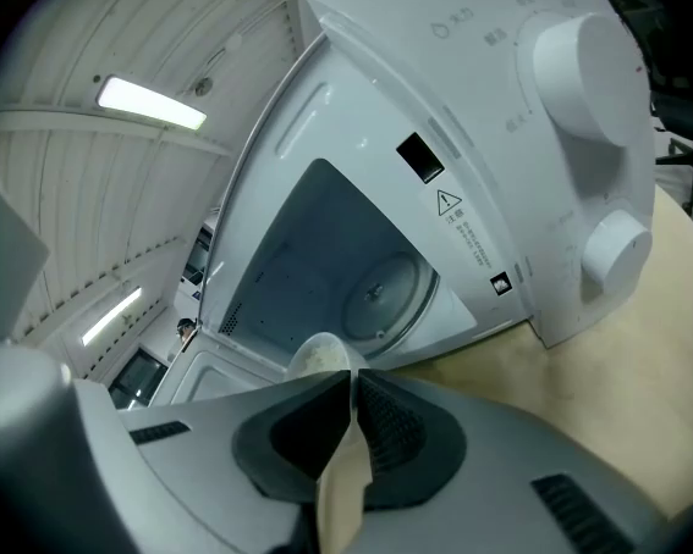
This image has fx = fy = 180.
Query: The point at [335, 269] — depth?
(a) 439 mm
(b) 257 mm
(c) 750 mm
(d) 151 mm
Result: (a) 439 mm
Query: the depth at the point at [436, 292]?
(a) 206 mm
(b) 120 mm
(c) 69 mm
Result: (a) 206 mm
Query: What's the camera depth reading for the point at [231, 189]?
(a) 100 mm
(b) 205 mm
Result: (a) 100 mm
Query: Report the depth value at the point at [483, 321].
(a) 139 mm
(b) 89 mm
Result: (a) 139 mm
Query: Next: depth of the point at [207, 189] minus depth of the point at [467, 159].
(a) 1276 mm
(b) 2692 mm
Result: (b) 2692 mm
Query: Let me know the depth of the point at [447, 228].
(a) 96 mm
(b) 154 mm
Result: (a) 96 mm
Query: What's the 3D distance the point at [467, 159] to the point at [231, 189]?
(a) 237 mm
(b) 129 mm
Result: (b) 129 mm
